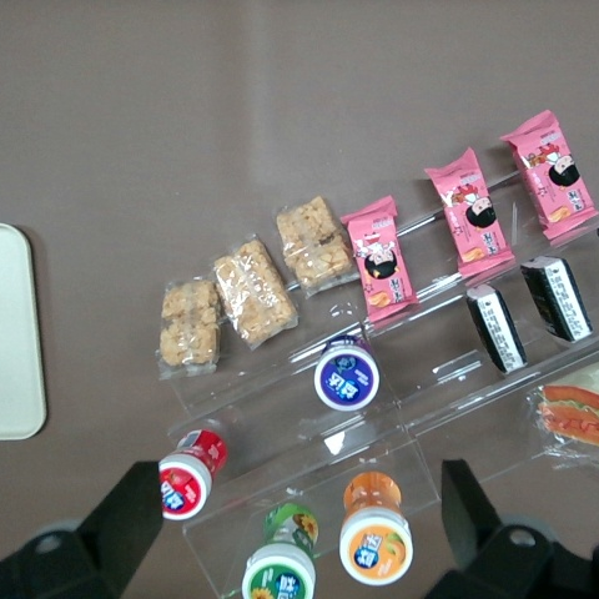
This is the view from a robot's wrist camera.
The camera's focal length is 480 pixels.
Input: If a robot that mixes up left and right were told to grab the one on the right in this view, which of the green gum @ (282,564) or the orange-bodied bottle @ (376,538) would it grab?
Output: the green gum
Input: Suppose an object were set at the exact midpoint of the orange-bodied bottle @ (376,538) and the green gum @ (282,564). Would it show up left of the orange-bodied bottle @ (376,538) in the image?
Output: yes
